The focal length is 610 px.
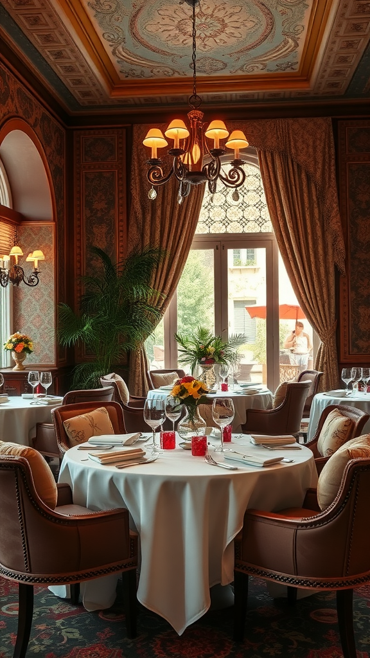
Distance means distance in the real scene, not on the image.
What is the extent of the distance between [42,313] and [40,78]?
8.57ft

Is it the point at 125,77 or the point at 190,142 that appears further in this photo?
the point at 125,77

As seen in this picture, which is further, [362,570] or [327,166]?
[327,166]

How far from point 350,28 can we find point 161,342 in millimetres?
4256

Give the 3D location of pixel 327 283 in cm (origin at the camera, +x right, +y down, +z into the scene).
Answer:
(177, -56, 754)

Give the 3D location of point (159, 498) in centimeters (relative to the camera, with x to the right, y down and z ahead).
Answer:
(-11, 75, 268)

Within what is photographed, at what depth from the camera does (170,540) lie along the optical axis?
274cm

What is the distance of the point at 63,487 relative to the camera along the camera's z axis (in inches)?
122

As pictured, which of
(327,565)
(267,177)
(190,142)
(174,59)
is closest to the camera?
(327,565)

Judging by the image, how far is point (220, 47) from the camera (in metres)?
6.19

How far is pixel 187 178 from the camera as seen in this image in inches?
181

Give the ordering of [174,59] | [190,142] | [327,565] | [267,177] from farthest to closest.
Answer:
[267,177]
[174,59]
[190,142]
[327,565]

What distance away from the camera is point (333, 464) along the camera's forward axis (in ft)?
8.43

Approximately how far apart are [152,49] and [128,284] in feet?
8.46

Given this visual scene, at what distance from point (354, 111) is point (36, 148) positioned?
391 cm

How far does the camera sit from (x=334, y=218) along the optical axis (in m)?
7.48

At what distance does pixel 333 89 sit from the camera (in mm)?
7105

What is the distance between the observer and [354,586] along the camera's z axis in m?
2.47

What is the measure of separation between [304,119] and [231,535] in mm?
6165

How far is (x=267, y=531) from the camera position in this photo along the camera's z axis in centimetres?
262

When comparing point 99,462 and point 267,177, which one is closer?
point 99,462

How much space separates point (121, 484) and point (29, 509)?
44 centimetres

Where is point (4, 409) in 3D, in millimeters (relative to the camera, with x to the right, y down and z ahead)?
(-1421, 631, 4777)
